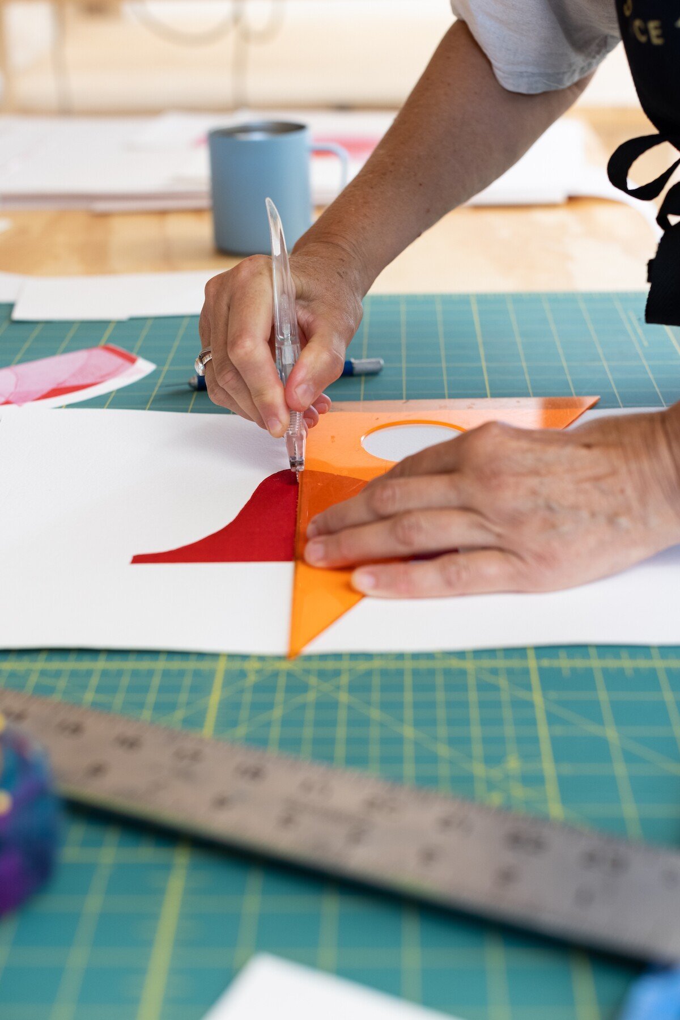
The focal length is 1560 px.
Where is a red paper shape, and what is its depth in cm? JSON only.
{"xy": [247, 530], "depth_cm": 82.3}
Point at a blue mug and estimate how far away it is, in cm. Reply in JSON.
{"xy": [260, 180], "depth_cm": 115.6}
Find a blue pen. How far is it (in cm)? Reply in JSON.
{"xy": [348, 370], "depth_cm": 99.4}
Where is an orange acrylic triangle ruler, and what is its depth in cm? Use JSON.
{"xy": [359, 467], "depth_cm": 87.4}
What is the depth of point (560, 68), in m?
1.020
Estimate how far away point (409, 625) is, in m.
0.751
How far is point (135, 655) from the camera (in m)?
0.744
